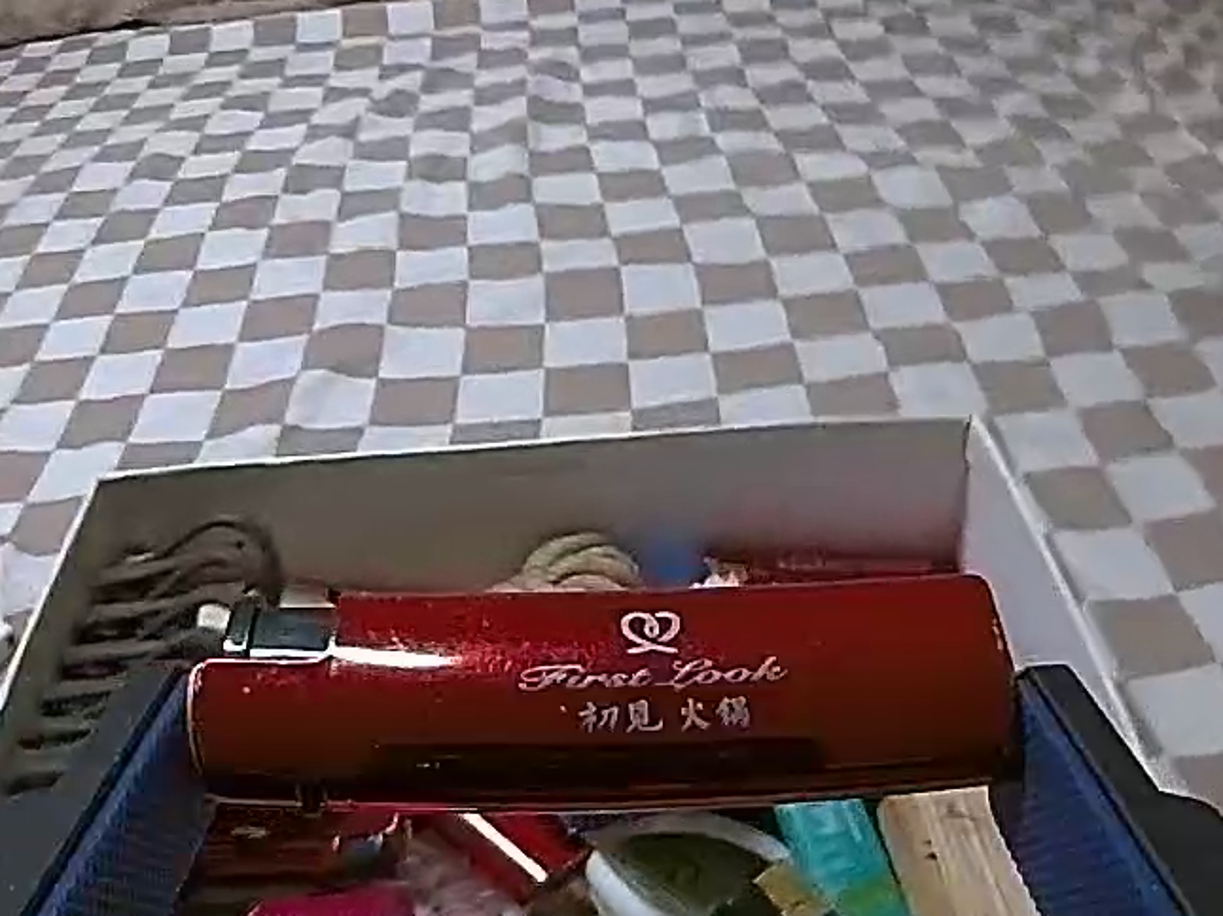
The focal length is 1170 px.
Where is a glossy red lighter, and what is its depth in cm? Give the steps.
Location: (877, 686)
Opposite edges: (598, 593), (605, 807)
Apparent size = sqrt((605 - 598)^2 + (807 - 593)^2) = 214 px
True size: about 2.1 cm
Depth = focal length * true size / apparent size = 1170 * 2.1 / 214 = 11.5 cm
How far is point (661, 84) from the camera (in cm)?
80.0
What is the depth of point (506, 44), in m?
0.88
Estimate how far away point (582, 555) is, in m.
0.33
